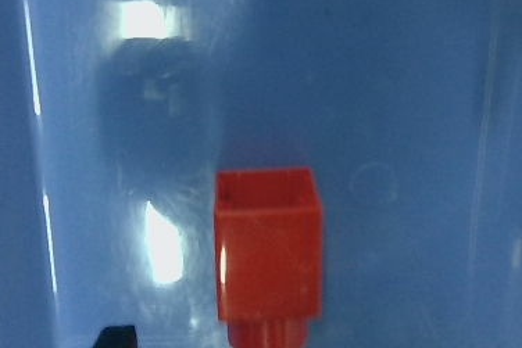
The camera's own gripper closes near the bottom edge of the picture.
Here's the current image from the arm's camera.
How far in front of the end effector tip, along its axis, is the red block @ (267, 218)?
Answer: Something like 2.9 cm.
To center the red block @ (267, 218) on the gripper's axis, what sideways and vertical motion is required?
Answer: Move the gripper 1.7 cm left and 2.2 cm up.
